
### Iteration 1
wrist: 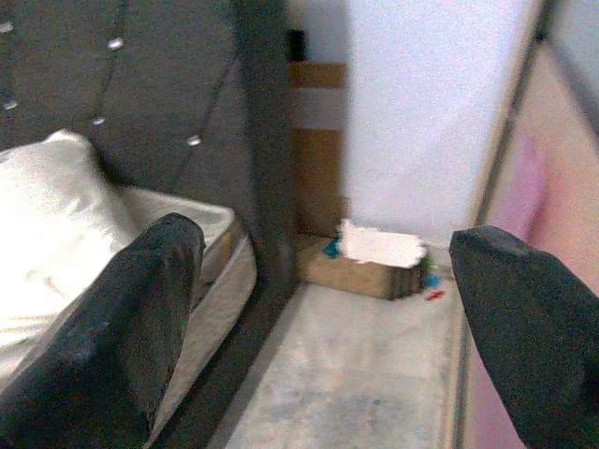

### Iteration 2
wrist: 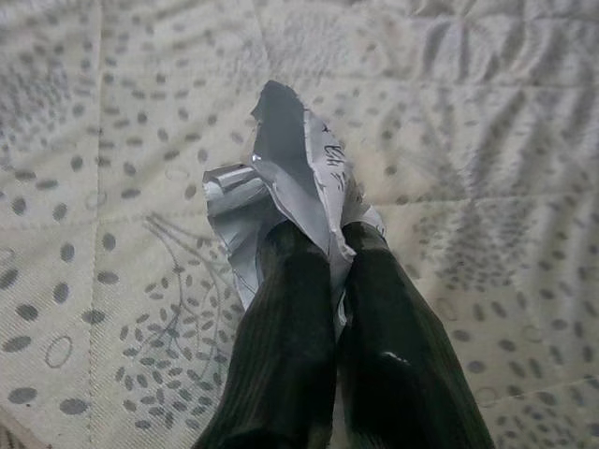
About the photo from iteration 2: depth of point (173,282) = 15.8 cm
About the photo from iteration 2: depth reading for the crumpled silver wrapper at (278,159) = 9.2 cm
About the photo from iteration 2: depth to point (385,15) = 30.2 cm
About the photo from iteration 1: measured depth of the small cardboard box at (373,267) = 110.7 cm
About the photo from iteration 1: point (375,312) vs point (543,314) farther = point (375,312)
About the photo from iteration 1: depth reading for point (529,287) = 7.0 cm
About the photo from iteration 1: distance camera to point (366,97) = 101.4 cm
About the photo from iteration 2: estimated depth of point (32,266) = 15.2 cm
